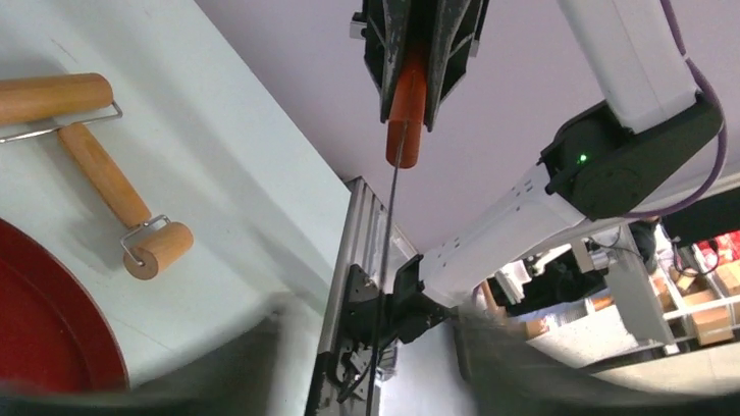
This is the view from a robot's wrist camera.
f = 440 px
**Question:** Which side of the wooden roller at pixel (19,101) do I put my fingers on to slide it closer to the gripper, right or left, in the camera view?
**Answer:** left

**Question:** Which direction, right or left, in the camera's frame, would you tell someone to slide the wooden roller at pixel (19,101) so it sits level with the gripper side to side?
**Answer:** right

